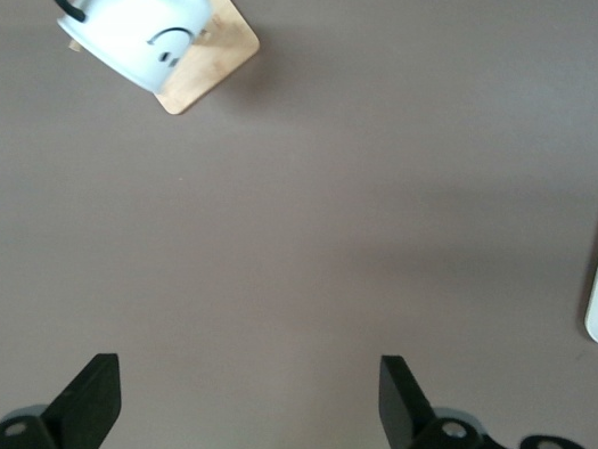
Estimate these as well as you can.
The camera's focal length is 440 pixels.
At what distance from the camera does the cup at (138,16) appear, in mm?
Looking through the camera, the cup at (138,16) is about 316 millimeters away.
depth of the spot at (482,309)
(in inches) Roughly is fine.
The spot at (482,309) is at a depth of 25 inches.
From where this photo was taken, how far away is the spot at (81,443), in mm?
The spot at (81,443) lies at roughly 122 millimeters from the camera.
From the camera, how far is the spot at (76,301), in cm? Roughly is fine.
The distance between the lens and the spot at (76,301) is 68 centimeters.
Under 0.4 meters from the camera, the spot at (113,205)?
No
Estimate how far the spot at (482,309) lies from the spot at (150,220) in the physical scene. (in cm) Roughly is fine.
The 3D distance between the spot at (150,220) and the spot at (482,309) comes to 50 centimeters.
